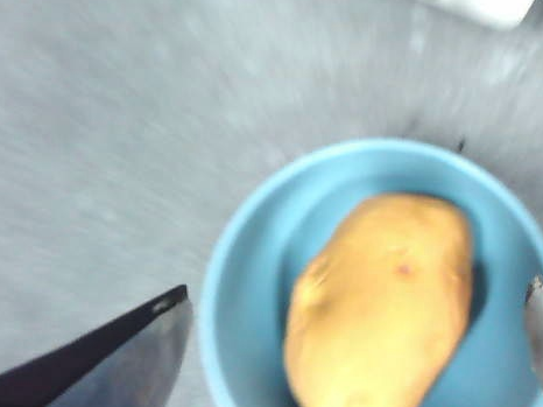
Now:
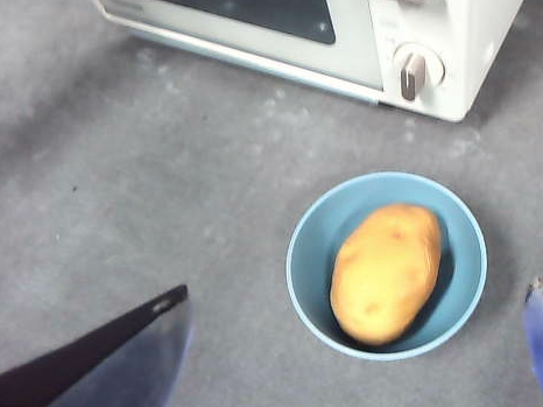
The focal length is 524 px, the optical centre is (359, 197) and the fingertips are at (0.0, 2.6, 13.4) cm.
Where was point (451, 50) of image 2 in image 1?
out of view
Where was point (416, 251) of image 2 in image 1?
[437, 302]
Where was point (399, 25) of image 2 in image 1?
out of view
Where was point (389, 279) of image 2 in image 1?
[389, 356]
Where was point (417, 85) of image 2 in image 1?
out of view
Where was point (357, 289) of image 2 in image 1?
[331, 370]
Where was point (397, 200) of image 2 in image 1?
[403, 185]
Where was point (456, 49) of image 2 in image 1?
out of view
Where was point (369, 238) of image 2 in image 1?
[355, 272]
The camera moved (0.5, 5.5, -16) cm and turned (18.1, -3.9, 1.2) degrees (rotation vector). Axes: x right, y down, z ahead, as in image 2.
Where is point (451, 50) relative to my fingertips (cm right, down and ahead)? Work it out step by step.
Same point in image 1: out of view, so can't triangulate
Estimated depth ≈ 32.9 cm
Right of the camera = (x − centre x) × depth / focal length = (451 − 359) × 32.9 / 524 = 5.8 cm
Down from the camera = (y − centre y) × depth / focal length = (50 − 197) × 32.9 / 524 = -9.2 cm
From the fingertips = (right, down, depth) − fingertips = (5.8, -9.2, 32.9) − (0.0, 2.6, 13.4) = (5.8, -11.8, 19.5) cm
Would the fingertips close on that exact spot? no
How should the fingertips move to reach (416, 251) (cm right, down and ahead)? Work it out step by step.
Same point in image 1: (437, 302)
Lens distortion: small
Without the rotation = (437, 302) rotated by (-18.1, 3.9, -1.2) degrees = (491, 493)
Parallax in y = 493 − 251 = 242 px
Pixels from centre = 493 − 197 = 296 px
Depth = (focal length × move down − pixels from centre × move ahead) / parallax = (524 × 5.5 − 296 × (-16)) / 242 = (2882 − (-4736)) / 242 = 7618 / 242 = 31.5 cm
Right of the camera = (x − centre x) × depth / focal length = (416 − 359) × 31.5 / 524 = 3.4 cm
Down from the camera = (y − centre y) × depth / focal length = (251 − 197) × 31.5 / 524 = 3.2 cm
From the fingertips = (right, down, depth) − fingertips = (3.4, 3.2, 31.5) − (0.0, 2.6, 13.4) = (3.4, 0.6, 18.1) cm
Would the fingertips close on that exact spot? no
